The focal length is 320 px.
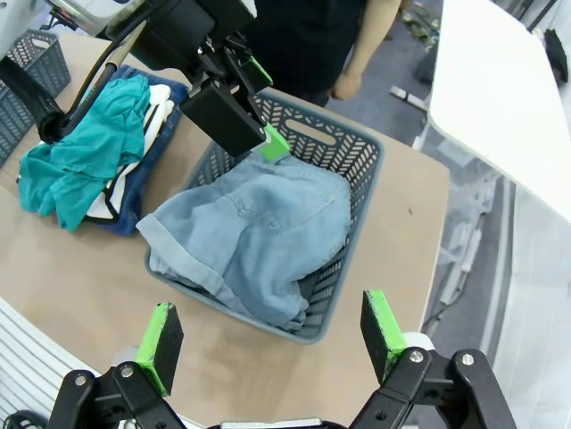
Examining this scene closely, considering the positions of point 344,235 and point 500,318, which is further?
point 500,318

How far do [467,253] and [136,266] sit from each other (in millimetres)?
1593

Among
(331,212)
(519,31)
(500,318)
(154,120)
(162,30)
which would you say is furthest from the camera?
(500,318)

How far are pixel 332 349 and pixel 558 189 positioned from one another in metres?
0.80

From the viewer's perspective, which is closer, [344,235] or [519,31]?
[344,235]

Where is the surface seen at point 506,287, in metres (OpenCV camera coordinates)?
(1.203, 0.351, 1.459)

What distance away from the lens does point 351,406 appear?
42.7 cm

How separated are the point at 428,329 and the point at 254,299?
1.27 m

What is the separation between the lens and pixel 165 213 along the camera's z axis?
1.141 feet

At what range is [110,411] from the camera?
8.1 centimetres

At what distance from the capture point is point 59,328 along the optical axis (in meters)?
0.40

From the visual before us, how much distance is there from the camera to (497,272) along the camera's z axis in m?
1.52

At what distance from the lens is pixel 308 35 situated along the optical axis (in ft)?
2.04

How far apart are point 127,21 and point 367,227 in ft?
1.53

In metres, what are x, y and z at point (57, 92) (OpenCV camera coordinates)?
(-0.496, -0.283, 0.539)

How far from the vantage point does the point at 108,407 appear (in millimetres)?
80

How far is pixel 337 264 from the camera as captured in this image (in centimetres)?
40.2

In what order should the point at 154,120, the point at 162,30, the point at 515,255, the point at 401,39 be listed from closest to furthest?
the point at 162,30 < the point at 154,120 < the point at 515,255 < the point at 401,39

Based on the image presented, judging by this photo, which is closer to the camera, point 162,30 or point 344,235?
point 162,30

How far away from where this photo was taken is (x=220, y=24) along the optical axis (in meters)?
0.18

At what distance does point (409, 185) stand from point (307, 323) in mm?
331

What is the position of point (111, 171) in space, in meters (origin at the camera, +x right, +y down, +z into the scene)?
(-0.266, -0.079, 0.443)

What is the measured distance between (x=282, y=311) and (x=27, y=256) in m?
0.44
